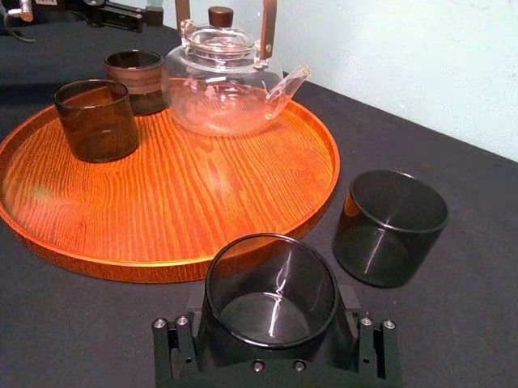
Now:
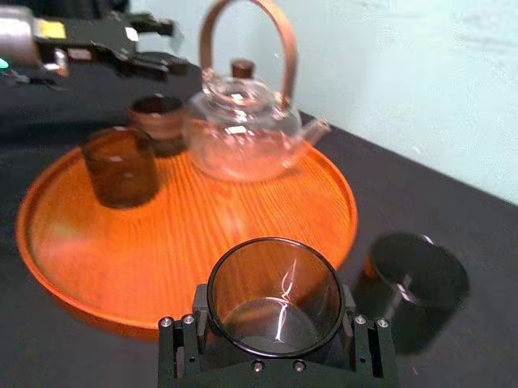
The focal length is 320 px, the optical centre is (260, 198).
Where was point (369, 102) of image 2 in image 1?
[353, 58]
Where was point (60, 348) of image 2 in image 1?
[38, 293]
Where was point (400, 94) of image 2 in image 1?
[384, 47]
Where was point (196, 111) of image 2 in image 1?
[174, 62]
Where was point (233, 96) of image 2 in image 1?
[212, 45]
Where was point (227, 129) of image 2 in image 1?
[207, 81]
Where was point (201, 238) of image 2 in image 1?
[183, 189]
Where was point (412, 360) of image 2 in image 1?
[393, 294]
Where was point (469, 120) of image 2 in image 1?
[453, 72]
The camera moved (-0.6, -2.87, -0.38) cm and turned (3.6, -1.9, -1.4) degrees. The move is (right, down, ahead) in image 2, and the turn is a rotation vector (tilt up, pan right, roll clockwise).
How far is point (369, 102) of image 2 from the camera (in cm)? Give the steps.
Match in image 1: (353, 58)
Lens distortion: small
Corrected for the turn = (353, 58) rotated by (-3.6, 1.9, 1.4) degrees = (365, 82)
Shift in y = 82 − 102 = -20 px
Pixels from centre = 82 − 198 = -116 px
Depth = (focal length × move down − pixels from centre × move ahead) ÷ shift = (320 × (-2.87) − (-116) × (-0.38)) ÷ (-20) = (-918.4 − 44.08) ÷ (-20) = -962.48 ÷ (-20) = 48.1 cm
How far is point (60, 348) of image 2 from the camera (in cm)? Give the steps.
Match in image 1: (38, 293)
Lens distortion: small
Corrected for the turn = (38, 293) rotated by (-3.6, 1.9, 1.4) degrees = (47, 308)
Shift in y = 308 − 348 = -40 px
Pixels from centre = 308 − 198 = 110 px
Depth = (focal length × move down − pixels from centre × move ahead) ÷ shift = (320 × (-2.87) − 110 × (-0.38)) ÷ (-40) = (-918.4 − (-41.8)) ÷ (-40) = -876.6 ÷ (-40) = 21.9 cm
